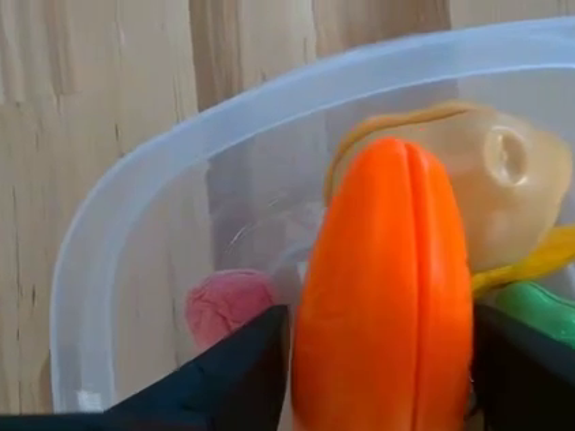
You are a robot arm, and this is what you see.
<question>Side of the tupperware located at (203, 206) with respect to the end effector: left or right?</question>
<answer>left</answer>
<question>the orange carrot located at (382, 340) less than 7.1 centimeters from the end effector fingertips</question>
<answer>Yes.</answer>
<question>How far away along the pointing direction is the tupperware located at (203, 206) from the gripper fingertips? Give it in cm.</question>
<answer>6.3</answer>
